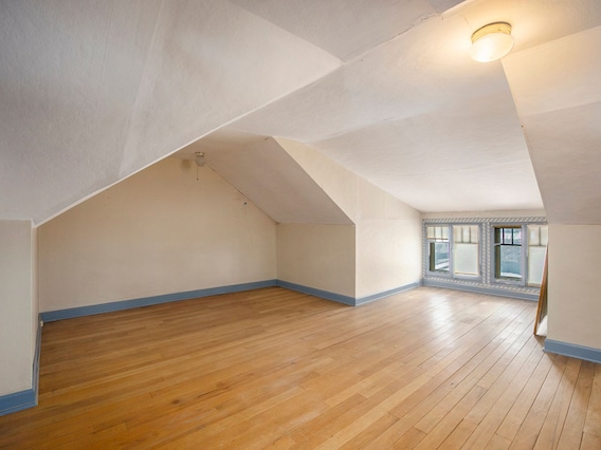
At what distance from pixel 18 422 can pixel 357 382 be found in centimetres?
253

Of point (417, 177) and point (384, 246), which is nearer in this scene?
point (417, 177)

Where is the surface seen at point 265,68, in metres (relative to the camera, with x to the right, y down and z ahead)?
(-0.20, -0.87, 1.67)

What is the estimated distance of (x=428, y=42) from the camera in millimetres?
1791

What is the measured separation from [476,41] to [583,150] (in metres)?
1.47

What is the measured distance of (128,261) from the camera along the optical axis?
16.0 ft

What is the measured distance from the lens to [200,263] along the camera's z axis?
18.3ft

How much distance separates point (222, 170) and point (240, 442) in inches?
172

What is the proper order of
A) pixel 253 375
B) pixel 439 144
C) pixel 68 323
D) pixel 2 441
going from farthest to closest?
pixel 68 323
pixel 439 144
pixel 253 375
pixel 2 441

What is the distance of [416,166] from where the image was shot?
405 cm

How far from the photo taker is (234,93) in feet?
5.93

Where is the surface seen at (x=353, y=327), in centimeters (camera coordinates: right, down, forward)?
(71, 136, 395)

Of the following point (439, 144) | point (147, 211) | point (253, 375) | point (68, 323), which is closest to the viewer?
point (253, 375)

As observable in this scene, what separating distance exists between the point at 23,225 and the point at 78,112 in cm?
142

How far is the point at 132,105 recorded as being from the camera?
160 cm

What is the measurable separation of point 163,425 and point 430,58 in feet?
10.2

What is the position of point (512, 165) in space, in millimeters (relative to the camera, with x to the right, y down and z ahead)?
(2561, -723, 3547)

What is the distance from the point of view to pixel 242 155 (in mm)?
4566

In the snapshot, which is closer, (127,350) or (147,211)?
(127,350)

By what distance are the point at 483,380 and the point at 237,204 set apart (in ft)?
15.8

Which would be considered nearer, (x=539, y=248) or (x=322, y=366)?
(x=322, y=366)

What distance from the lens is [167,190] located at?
520cm

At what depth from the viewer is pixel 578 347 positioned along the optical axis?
119 inches
